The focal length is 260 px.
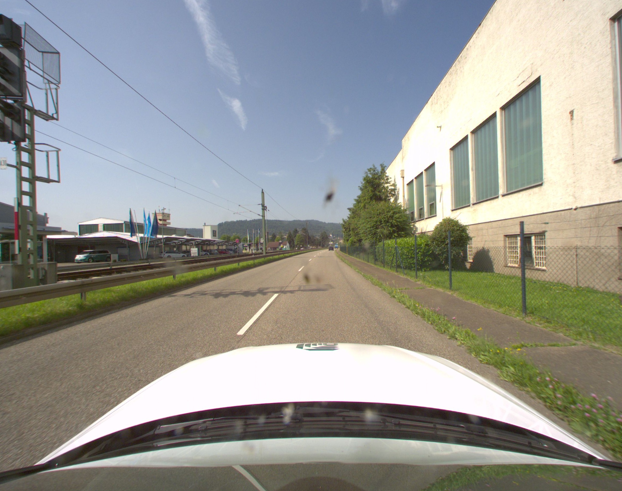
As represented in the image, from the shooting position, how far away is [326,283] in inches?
412

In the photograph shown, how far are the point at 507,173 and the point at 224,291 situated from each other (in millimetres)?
13067

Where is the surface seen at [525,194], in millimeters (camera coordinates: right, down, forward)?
(8594, -2009, 10150)

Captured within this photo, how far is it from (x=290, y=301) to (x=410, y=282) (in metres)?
5.05

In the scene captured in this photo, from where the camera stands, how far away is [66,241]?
1561 inches

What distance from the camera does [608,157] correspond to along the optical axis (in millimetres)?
7112

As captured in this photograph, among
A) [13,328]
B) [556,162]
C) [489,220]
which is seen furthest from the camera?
[489,220]

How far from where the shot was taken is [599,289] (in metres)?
7.35

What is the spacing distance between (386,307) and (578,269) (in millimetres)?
6948

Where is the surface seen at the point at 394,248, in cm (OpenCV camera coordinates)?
(438, 16, 1328)

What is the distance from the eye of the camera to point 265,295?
8044 millimetres

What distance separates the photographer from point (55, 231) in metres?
25.6

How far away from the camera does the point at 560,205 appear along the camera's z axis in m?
8.61

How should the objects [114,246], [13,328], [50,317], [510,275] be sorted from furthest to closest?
[114,246], [510,275], [50,317], [13,328]

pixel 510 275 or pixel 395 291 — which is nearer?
pixel 395 291

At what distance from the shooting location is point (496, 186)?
12.2 metres

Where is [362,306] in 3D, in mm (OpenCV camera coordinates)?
(1304, 1526, 6393)

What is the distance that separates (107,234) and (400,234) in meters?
46.8

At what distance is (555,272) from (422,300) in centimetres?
618

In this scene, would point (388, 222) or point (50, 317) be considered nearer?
point (50, 317)

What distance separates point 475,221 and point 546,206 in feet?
14.8

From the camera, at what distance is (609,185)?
7074mm

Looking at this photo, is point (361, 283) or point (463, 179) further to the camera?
point (463, 179)
